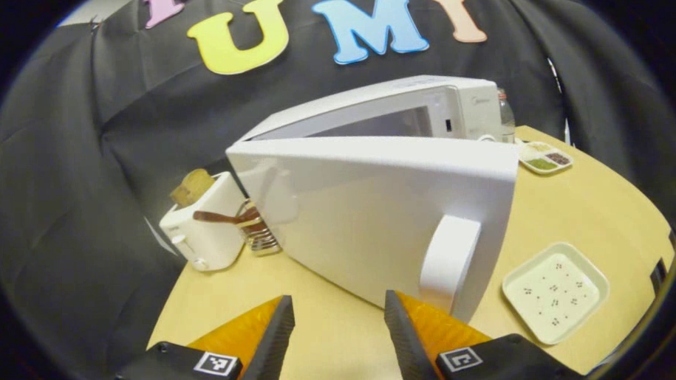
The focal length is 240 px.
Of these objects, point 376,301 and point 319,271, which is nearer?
point 376,301

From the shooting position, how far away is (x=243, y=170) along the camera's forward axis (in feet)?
1.095

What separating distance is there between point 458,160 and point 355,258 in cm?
17.4

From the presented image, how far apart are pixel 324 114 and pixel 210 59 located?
638 millimetres

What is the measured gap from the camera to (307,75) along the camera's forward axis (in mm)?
739

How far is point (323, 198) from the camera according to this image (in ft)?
0.724

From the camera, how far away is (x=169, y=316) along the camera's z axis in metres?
0.362

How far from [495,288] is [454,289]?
26.6 centimetres

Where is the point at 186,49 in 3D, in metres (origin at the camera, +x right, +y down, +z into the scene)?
(-0.535, -0.585, 0.561)

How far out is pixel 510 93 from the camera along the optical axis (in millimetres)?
779

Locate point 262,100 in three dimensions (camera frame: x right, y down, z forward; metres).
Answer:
(-0.265, -0.363, 0.752)

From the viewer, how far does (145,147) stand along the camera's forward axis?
680 millimetres

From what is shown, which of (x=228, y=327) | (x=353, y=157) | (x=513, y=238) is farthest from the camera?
(x=513, y=238)

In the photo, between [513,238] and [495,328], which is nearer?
[495,328]

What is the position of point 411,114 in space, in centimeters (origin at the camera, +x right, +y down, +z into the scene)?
(11.3, -13.2, 33.2)

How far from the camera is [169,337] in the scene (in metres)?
0.306

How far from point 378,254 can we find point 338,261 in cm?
9.0

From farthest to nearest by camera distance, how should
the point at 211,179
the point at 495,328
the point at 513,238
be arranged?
1. the point at 211,179
2. the point at 513,238
3. the point at 495,328

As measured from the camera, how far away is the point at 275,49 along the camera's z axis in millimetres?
652

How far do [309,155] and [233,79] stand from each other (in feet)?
2.356

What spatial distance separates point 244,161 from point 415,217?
25.6 centimetres

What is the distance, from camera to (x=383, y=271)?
220 mm

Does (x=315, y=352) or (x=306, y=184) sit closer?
(x=306, y=184)
